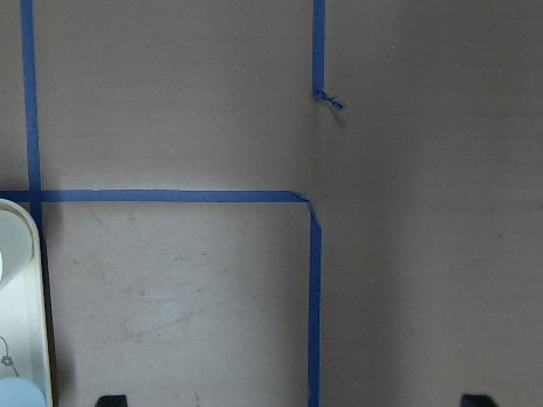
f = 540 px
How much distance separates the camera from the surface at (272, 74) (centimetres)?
45.5
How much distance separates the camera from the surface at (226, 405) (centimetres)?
48.6
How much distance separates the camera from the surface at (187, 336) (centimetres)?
47.8
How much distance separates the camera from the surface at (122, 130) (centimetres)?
45.7
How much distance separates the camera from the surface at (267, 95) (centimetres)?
45.7
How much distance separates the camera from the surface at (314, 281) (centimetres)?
47.6
